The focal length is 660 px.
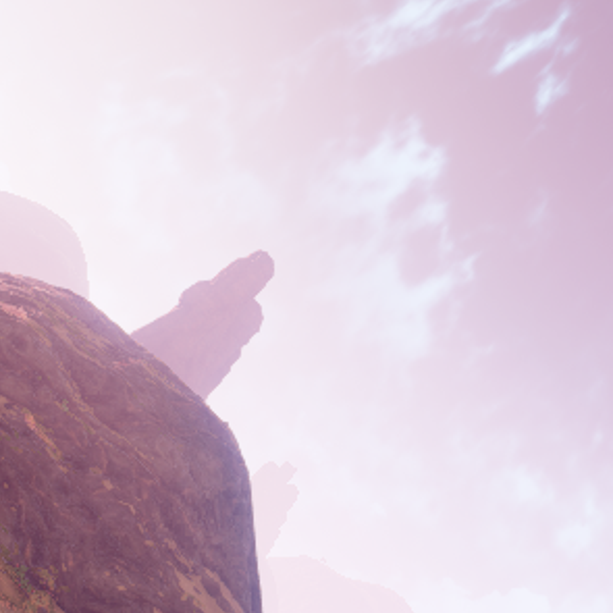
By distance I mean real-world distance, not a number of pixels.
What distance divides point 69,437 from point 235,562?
16.9m

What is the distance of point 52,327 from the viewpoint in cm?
4971

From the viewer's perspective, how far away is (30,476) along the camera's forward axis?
1340 inches

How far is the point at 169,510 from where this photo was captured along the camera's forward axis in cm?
4471

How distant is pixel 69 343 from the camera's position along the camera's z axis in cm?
4982

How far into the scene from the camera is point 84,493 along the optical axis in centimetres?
3724

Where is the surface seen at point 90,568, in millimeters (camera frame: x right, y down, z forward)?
(-10412, 12865, 33831)

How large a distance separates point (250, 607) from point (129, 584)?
16.7 metres

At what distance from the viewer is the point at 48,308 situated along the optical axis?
5484 cm

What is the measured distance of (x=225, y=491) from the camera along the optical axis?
172 feet

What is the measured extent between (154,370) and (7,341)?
20492 mm

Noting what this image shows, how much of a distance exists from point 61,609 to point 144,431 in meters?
19.3

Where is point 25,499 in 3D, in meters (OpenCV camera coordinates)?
(-13.09, 9.18, 32.88)

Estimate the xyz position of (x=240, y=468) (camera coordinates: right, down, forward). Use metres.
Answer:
(-5.34, 13.67, 56.67)

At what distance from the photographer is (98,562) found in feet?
113

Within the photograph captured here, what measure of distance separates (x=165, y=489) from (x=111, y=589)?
1199 cm

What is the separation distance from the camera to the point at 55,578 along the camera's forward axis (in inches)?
1233

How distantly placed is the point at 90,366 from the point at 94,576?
1919cm
